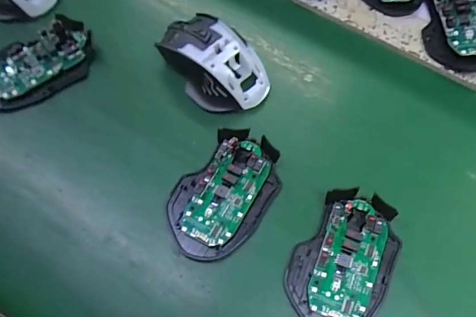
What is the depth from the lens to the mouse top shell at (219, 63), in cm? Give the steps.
Edges: (187, 20), (246, 110)
True size across the view ≈ 10.0 cm
Size in the image = √((246 − 187)² + (110 − 20)²) = 108 px
Focal length ≈ 370 px
Distance = focal length × true size ÷ size in the image = 370 × 10.0 ÷ 108 = 34.3 cm
